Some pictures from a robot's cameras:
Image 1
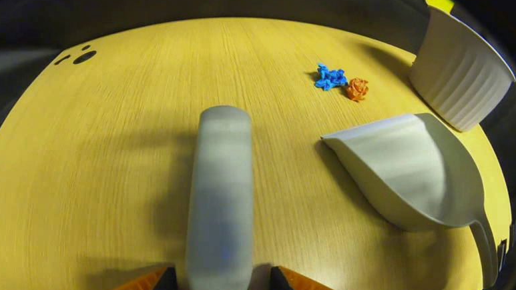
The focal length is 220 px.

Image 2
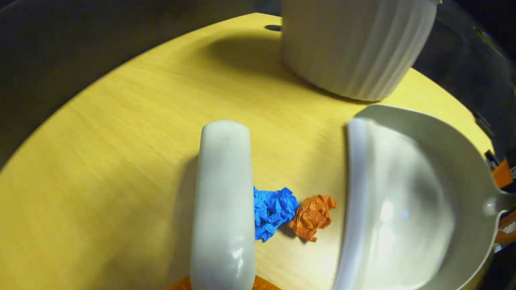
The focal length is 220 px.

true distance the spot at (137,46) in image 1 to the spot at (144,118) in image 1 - 22 centimeters
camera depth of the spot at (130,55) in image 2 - 29 centimeters
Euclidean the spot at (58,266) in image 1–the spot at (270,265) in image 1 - 18 centimeters
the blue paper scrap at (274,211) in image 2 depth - 15 centimeters
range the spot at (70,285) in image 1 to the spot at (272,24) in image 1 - 56 centimeters
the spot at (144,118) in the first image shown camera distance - 20 centimeters
